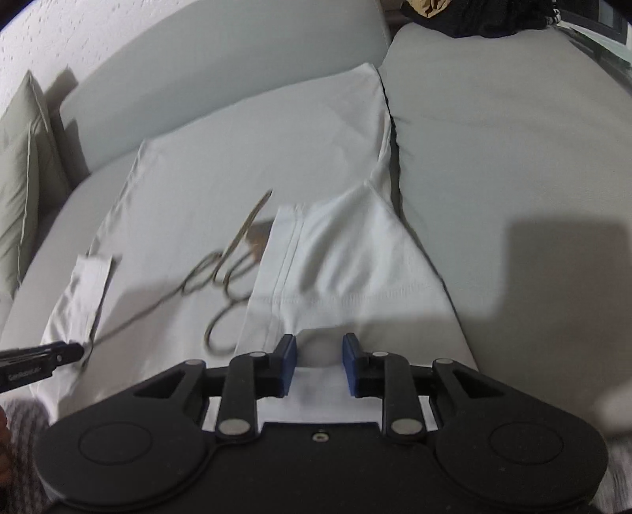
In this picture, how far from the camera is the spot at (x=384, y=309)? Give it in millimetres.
168 millimeters

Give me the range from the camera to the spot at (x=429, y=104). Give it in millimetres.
246 millimeters

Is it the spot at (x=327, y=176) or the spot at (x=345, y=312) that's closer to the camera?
the spot at (x=345, y=312)

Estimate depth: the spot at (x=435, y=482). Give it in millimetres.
40 millimeters

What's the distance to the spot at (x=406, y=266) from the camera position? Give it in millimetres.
182 millimeters

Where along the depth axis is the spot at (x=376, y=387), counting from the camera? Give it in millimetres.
95 millimeters

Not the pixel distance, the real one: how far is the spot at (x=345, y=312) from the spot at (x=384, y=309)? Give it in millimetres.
23 millimeters

